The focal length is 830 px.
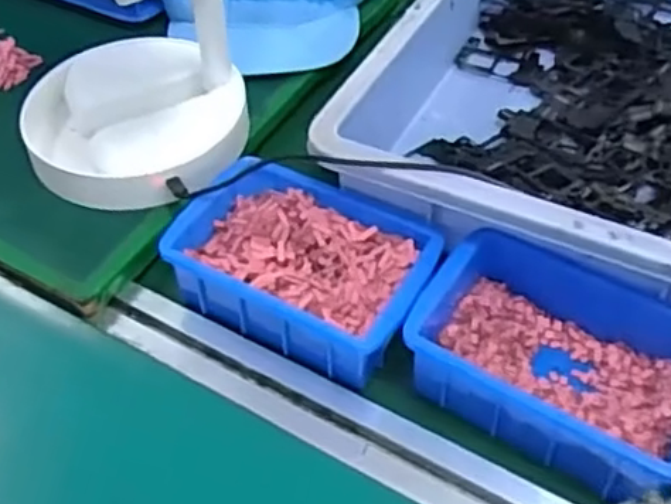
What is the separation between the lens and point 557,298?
19.61 inches

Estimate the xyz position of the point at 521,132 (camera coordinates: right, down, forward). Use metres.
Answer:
(0.129, -0.084, 0.588)

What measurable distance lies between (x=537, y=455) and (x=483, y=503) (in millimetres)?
37

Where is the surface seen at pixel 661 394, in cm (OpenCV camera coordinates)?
(16.9, 7.2, 46.1)

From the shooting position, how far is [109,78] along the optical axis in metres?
0.60

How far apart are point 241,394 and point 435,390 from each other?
108 mm

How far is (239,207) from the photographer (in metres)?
0.52

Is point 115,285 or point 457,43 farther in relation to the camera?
point 457,43

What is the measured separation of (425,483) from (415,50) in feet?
0.94

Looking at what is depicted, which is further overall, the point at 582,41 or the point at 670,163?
the point at 582,41

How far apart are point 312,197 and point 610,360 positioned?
19.3 centimetres

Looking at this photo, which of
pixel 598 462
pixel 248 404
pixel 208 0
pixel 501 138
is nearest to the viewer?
pixel 598 462

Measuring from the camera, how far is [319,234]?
1.675ft

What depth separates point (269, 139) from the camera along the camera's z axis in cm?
61.3

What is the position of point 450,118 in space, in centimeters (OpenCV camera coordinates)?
(8.4, -9.9, 61.5)

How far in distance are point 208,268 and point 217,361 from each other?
0.06 meters

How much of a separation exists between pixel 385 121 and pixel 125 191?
181 mm

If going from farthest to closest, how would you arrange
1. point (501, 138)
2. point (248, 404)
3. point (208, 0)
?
point (501, 138), point (208, 0), point (248, 404)

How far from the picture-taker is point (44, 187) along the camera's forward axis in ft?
1.76

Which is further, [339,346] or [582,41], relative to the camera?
[582,41]

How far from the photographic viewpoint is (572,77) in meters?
0.63

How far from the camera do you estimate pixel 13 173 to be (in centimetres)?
54.9

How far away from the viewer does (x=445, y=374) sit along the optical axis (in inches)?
17.80
